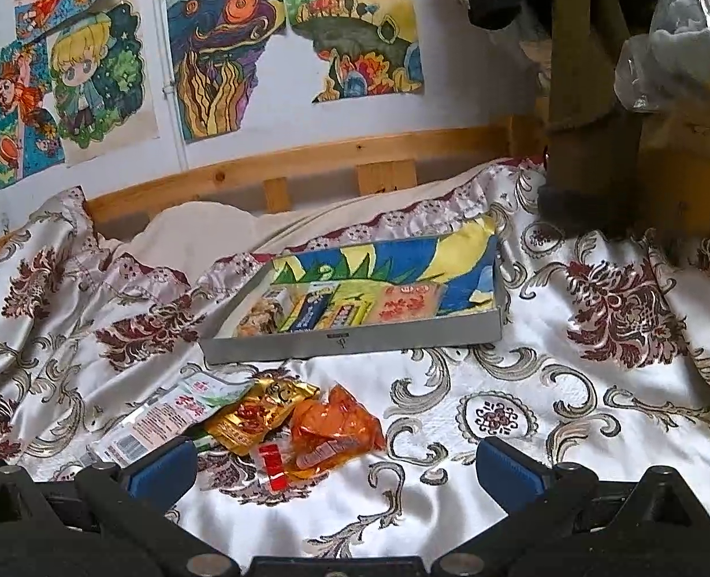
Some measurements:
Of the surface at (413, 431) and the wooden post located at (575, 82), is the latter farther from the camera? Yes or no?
Yes.
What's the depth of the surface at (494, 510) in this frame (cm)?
Approximately 24.1 centimeters.
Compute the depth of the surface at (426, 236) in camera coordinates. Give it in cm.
Approximately 63.7 centimeters.
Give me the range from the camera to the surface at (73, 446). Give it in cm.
Approximately 34.3 centimeters.
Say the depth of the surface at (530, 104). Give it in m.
Approximately 0.857 meters.
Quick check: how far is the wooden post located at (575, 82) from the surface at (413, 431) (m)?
Approximately 0.445 meters.
